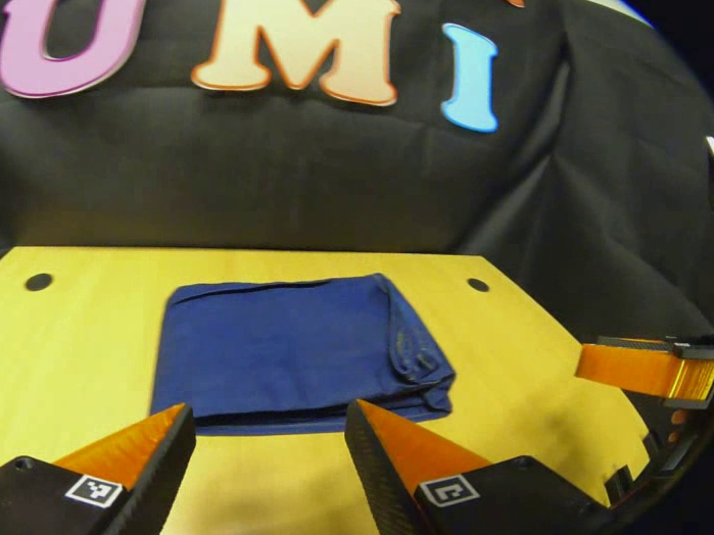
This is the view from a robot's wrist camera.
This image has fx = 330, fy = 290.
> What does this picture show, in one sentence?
A gripper with orange and black fingers faces a folded dark blue fabric item on a yellow table, in front of a black cloth backdrop with big colorful letters.
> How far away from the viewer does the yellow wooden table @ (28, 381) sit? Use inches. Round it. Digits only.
7
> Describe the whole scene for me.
A folded dark blue cloth item lies on a yellow wood-look table, with two orange-and-black gripper fingers in front of it. Black fabric hangs behind the table with large colorful letters on it, including U, M and I. Part of another orange-and-black device shows at the right edge.
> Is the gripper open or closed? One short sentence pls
The gripper is open.
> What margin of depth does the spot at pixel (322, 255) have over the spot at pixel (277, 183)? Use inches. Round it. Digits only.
4
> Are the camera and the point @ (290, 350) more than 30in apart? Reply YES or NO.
NO
